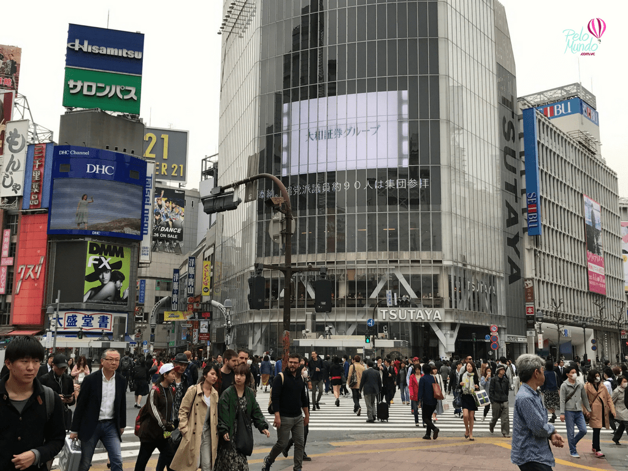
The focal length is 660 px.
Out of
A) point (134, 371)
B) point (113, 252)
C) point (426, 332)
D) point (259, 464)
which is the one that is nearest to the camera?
point (259, 464)

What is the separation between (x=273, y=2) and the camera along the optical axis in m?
63.5

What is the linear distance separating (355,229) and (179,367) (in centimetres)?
4852

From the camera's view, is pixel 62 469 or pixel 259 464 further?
pixel 259 464

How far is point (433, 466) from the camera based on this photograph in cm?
1087

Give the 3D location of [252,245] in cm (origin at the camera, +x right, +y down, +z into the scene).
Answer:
(-568, 93, 6044)

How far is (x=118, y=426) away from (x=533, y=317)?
6448 centimetres

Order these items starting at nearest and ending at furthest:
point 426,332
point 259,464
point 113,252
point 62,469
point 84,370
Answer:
point 62,469 → point 259,464 → point 84,370 → point 426,332 → point 113,252

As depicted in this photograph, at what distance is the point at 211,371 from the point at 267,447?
19.6 ft

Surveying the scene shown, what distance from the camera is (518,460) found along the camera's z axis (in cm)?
625

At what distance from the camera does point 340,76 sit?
59156mm

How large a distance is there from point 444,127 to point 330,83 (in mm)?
11060

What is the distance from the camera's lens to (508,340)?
6206 cm

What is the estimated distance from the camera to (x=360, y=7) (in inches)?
2343

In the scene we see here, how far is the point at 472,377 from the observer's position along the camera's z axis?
14797 mm

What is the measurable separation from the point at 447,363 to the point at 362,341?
40.7 ft

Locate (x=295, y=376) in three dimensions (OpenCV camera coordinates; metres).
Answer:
(-0.30, 2.26, 10.48)

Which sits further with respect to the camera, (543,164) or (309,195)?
(543,164)

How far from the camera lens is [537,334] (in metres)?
64.9

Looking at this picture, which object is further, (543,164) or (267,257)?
(543,164)

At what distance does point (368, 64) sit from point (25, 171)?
124 feet

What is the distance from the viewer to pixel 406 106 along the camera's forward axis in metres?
57.8

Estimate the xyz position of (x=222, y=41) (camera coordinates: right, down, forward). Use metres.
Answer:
(-10.94, -23.32, 78.75)
